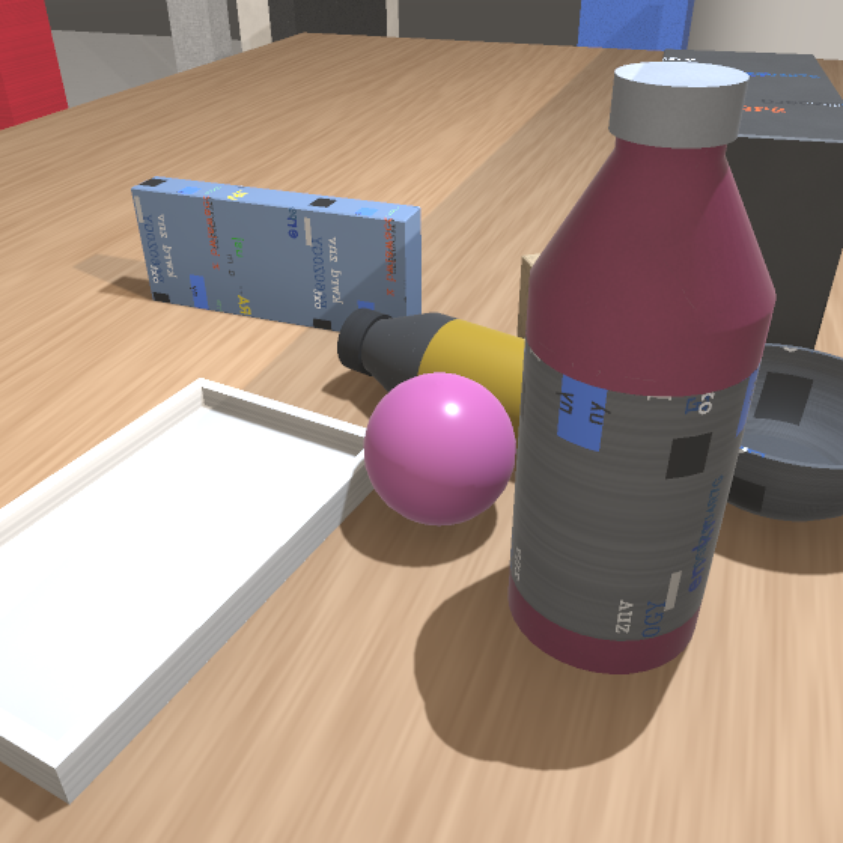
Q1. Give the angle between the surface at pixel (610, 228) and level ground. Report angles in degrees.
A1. Approx. 61°

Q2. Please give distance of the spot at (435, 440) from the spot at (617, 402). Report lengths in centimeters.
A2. Approx. 8.9 centimetres

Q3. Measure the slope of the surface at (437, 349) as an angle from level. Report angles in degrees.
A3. Approx. 39°

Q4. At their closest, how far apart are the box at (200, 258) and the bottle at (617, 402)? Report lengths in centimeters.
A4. Approx. 16.9 centimetres

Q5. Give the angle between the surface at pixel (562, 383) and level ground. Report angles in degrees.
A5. Approx. 90°

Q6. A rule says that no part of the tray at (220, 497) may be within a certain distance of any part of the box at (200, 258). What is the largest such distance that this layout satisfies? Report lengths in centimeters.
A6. Approx. 9.0 centimetres

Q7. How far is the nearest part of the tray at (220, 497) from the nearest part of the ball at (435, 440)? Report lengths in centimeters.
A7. Approx. 0.3 centimetres

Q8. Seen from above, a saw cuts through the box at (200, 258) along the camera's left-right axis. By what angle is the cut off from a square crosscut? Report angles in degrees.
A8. Approx. 69°

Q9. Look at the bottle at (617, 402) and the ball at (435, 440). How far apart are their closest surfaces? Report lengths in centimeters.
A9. Approx. 1.4 centimetres

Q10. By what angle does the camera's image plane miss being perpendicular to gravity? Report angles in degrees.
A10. Approx. 57°

